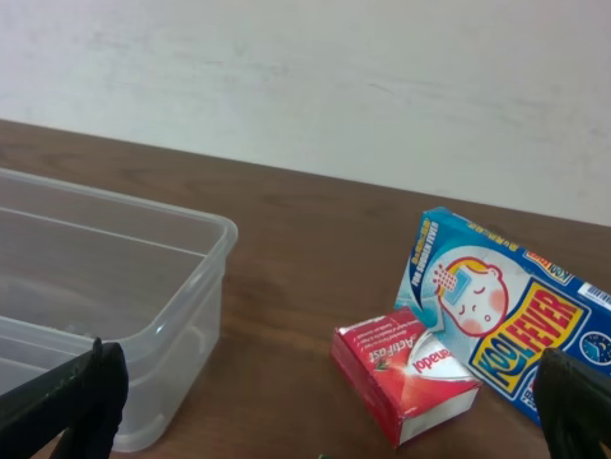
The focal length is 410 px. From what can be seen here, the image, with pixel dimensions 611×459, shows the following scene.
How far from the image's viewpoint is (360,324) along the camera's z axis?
307mm

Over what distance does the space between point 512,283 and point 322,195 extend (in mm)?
316

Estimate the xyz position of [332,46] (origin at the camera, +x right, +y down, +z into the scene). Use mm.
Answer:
(36, -235, 528)

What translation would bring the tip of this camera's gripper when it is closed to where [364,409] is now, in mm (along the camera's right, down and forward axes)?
(36, 90, 189)

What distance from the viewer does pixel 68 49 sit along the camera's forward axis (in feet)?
1.978

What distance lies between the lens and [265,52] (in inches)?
21.54

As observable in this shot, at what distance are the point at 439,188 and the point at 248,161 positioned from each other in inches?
11.25

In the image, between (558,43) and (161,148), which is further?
(161,148)

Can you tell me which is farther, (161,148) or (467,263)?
(161,148)

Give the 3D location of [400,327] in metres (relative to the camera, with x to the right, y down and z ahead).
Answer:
(0.071, 0.072, 0.304)

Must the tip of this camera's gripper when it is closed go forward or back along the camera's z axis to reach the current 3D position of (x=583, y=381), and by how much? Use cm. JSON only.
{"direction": "back", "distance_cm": 2.0}

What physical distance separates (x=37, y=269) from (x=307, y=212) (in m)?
0.284

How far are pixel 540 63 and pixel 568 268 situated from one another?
0.831 ft

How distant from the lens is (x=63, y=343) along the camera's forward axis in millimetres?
190

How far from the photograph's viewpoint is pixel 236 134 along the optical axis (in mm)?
611

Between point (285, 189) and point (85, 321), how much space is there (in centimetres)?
30.3

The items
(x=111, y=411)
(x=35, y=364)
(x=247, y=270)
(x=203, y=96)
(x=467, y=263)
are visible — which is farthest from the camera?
(x=203, y=96)

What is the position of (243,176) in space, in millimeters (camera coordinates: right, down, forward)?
(-86, -74, 587)

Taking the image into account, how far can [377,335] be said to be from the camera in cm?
29.6

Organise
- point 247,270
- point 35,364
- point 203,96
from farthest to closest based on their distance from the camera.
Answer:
point 203,96 → point 247,270 → point 35,364

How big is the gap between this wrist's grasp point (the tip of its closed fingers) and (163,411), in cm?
19.6

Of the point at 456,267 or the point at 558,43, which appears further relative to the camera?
the point at 558,43

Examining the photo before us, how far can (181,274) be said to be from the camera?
32.5 centimetres

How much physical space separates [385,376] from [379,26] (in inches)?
16.75

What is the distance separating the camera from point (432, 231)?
1.066 ft

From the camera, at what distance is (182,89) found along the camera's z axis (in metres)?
0.595

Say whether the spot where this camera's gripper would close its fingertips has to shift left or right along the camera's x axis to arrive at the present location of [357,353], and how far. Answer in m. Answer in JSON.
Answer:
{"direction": "right", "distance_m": 0.030}
